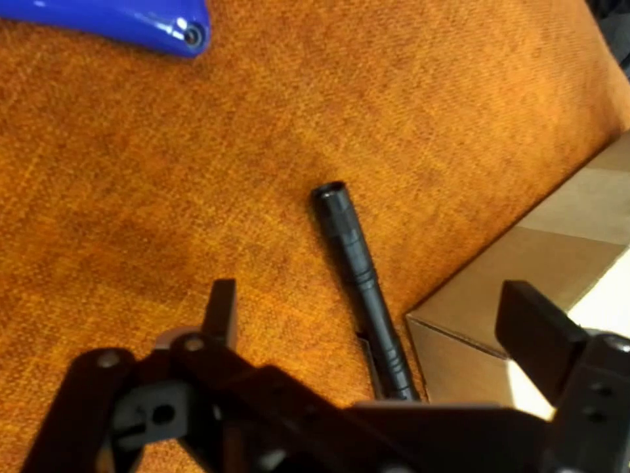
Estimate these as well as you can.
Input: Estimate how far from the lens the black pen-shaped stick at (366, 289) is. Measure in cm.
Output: ~19.6 centimetres
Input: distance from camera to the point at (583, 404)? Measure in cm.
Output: ~9.2 centimetres
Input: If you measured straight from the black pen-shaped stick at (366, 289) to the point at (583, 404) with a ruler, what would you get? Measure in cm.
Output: ~10.8 centimetres
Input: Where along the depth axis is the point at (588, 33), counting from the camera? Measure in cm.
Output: ~28.8 centimetres
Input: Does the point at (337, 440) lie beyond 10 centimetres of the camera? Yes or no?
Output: no
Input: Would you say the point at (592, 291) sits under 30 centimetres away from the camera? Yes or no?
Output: yes
